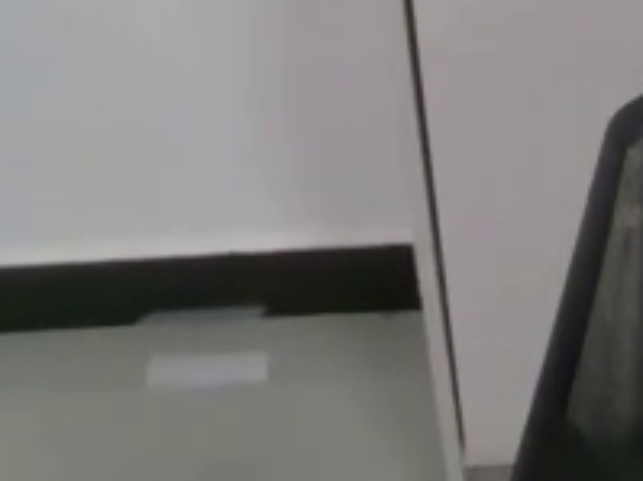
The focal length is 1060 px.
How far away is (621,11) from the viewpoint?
0.390 meters

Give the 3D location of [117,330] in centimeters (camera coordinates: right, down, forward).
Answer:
(-14.5, 6.6, 86.2)

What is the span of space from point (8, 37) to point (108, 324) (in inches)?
9.68

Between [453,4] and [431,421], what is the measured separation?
41.5 centimetres

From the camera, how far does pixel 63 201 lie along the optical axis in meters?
0.802

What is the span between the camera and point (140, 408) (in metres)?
0.803

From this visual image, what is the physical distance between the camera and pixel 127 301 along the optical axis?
0.849 meters

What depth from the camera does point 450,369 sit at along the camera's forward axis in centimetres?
53.2

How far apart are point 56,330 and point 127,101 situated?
214 millimetres

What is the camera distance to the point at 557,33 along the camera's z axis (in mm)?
400

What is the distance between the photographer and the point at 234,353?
2.702 ft

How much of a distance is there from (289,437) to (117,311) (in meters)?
0.180

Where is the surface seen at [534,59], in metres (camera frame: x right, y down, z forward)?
(0.084, -0.072, 0.410)

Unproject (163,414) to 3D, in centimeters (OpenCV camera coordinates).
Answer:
(-10.3, 12.0, 79.4)

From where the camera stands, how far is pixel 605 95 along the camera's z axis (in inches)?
16.38

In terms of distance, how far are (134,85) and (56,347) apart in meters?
0.234

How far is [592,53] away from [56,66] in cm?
41.7

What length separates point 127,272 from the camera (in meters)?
0.832
